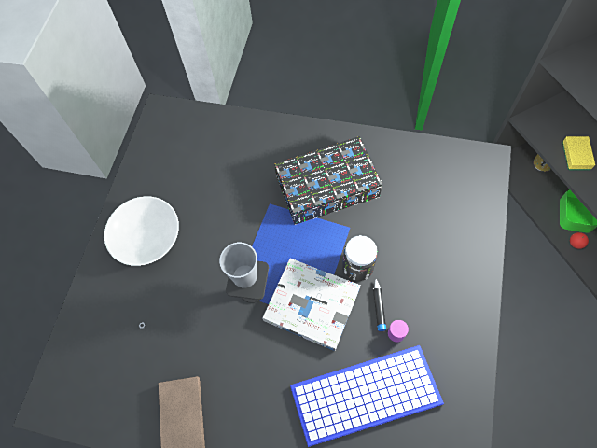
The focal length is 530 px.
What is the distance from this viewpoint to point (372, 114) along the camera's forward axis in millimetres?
2348

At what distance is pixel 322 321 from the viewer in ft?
3.947

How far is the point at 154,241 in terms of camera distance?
4.364ft

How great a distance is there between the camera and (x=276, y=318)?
3.968ft

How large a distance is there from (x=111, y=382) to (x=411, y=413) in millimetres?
671

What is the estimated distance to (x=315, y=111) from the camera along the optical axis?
7.767 ft

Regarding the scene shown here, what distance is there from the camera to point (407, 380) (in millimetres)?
1153

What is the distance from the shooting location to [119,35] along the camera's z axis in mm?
2156

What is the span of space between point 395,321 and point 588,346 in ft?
3.563

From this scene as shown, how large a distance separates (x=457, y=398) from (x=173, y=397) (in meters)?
0.614

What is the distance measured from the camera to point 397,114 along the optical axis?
2.342 m

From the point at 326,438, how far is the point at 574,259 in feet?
4.452

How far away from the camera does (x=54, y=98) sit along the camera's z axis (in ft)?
5.896

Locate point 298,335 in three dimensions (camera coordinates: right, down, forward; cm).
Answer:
(0.1, 25.6, 121.3)

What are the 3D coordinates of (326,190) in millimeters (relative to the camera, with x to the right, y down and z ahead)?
(69, -81, 1295)

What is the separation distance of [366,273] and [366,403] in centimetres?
28.3

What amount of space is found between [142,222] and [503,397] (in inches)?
52.62

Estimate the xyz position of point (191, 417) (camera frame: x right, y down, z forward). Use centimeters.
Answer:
(-23.1, 41.8, 112.9)
